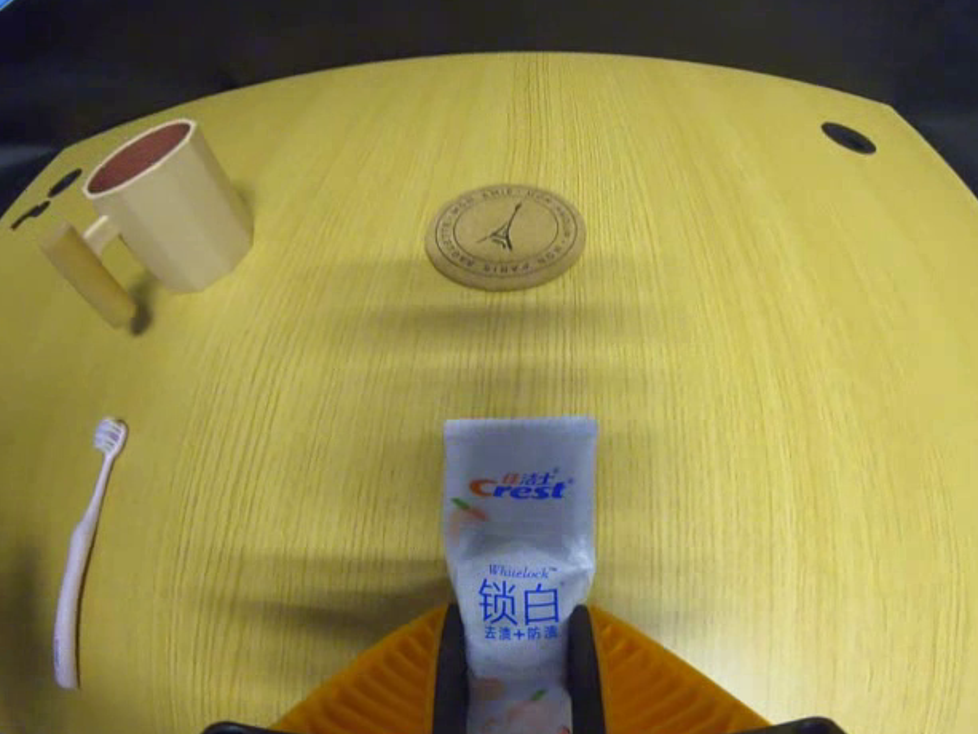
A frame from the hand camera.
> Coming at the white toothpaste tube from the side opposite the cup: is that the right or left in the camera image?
right
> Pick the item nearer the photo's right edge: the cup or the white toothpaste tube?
the white toothpaste tube
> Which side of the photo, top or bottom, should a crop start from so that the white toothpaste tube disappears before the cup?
bottom
